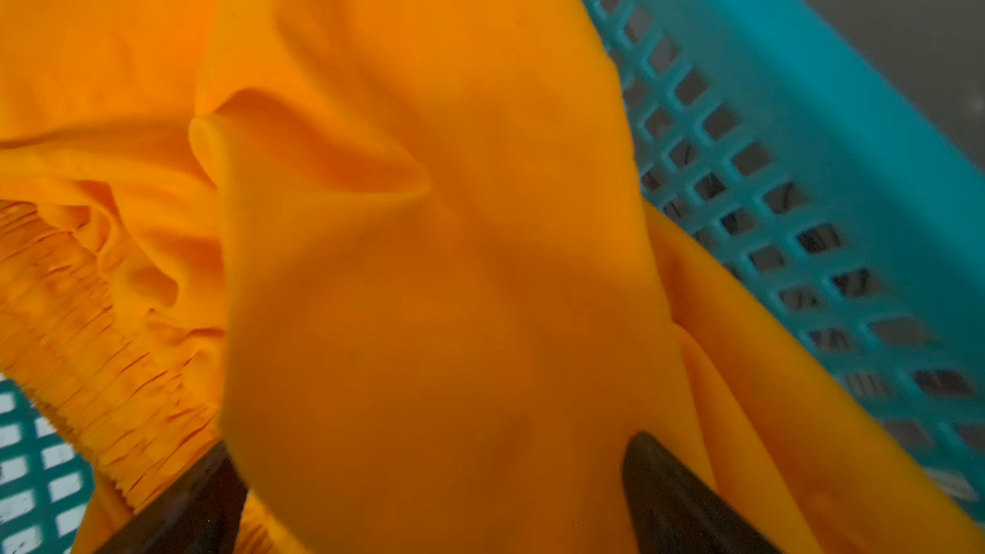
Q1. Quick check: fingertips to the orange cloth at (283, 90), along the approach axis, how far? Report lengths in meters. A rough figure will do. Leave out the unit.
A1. 0.04

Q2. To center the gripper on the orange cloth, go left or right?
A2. left

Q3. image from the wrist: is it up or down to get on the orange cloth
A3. up

